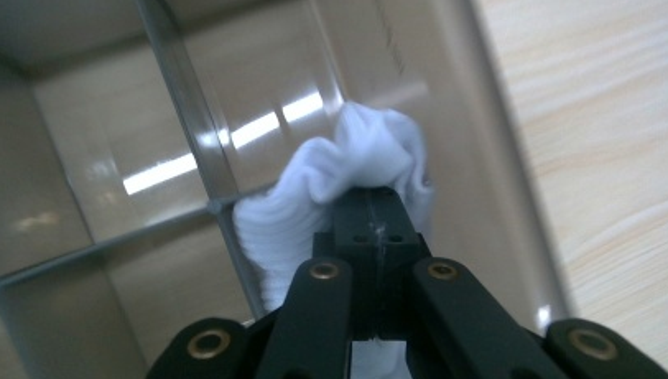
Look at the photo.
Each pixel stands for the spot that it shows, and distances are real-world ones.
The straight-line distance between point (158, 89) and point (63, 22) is 35 mm.
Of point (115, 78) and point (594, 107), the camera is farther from point (594, 107).
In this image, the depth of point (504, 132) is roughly 158 mm.
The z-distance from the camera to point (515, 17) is 157 mm.
